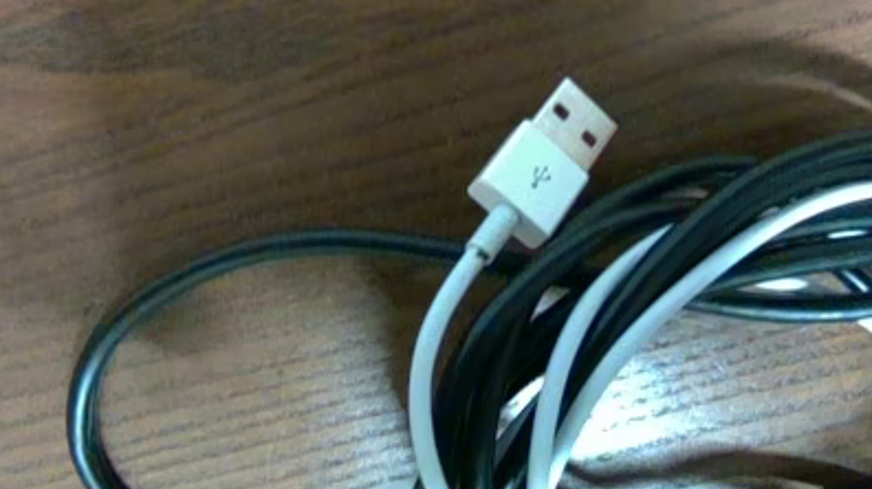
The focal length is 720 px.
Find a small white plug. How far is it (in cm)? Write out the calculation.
Pixel: (531, 179)
Edge pixels: (512, 132), (579, 189)
Size in pixels = √((579 - 512)² + (189 - 132)²) = 88 px
Real size ≈ 1.3 cm
Depth = focal length × real size / size in pixels = 720 × 1.3 / 88 = 10.6 cm
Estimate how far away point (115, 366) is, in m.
0.125
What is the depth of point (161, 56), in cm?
11.1
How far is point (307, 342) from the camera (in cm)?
12.5
